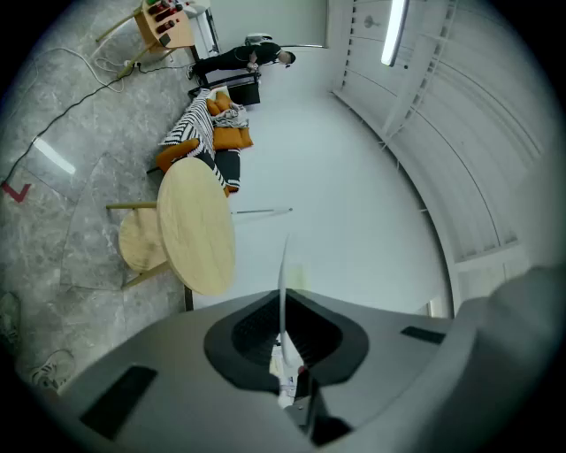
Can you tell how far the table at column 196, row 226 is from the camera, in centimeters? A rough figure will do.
42 centimeters
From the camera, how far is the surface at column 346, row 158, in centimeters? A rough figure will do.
142 centimeters
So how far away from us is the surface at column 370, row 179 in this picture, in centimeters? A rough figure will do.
131 centimeters
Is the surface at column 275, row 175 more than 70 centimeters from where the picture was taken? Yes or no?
Yes
